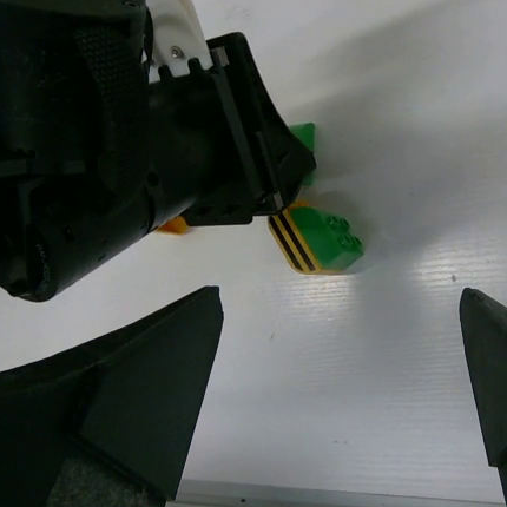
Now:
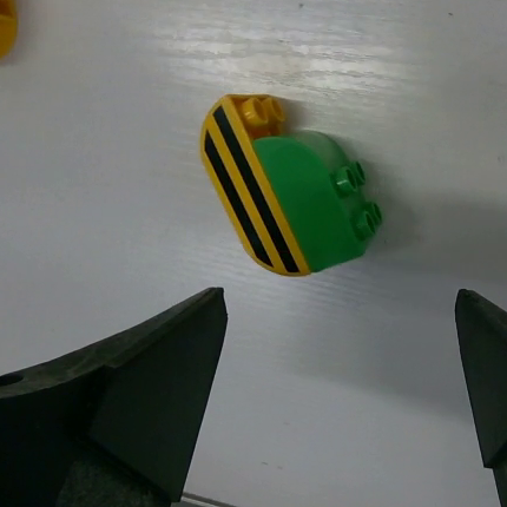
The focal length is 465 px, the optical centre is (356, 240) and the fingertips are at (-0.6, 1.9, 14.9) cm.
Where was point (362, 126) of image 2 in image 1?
[345, 204]
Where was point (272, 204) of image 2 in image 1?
[300, 239]
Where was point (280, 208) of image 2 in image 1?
[302, 239]
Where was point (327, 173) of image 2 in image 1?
[323, 219]
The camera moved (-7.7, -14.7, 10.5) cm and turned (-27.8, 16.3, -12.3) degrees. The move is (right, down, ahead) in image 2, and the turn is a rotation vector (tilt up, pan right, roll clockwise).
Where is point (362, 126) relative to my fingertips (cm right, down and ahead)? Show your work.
Match in image 1: (345, 204)
Lens distortion: small
Corrected for the turn = (345, 204) rotated by (27.8, -16.3, 12.3) degrees = (230, -81)
Disparity in y = -81 - 126 = -207 px
Pixels from centre = -81 - 240 = -321 px
Depth = (focal length * move down - pixels from centre * move ahead) / disparity = (465 * (-14.7) - (-321) * 10.5) / (-207) = (-6835.5 - (-3370.5)) / (-207) = -3465 / (-207) = 16.7 cm
Right of the camera = (x - centre x) * depth / focal length = (362 - 356) * 16.7 / 465 = 0.2 cm
Down from the camera = (y - centre y) * depth / focal length = (126 - 240) * 16.7 / 465 = -4.1 cm
From the fingertips = (right, down, depth) - fingertips = (0.2, -4.1, 16.7) - (-0.6, 1.9, 14.9) = (0.8, -6.0, 1.8) cm
Between the fingers? no
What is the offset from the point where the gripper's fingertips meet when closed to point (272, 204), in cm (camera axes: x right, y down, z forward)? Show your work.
Match in image 1: (300, 239)
Lens distortion: small
Corrected for the turn = (300, 239) rotated by (27.8, -16.3, 12.3) degrees = (166, -50)
Disparity in y = -50 - 204 = -254 px
Pixels from centre = -50 - 240 = -290 px
Depth = (focal length * move down - pixels from centre * move ahead) / disparity = (465 * (-14.7) - (-290) * 10.5) / (-254) = (-6835.5 - (-3045)) / (-254) = -3790.5 / (-254) = 14.9 cm
Right of the camera = (x - centre x) * depth / focal length = (272 - 356) * 14.9 / 465 = -2.7 cm
Down from the camera = (y - centre y) * depth / focal length = (204 - 240) * 14.9 / 465 = -1.2 cm
From the fingertips = (right, down, depth) - fingertips = (-2.7, -1.2, 14.9) - (-0.6, 1.9, 14.9) = (-2.1, -3.1, 0.0) cm
Between the fingers? no
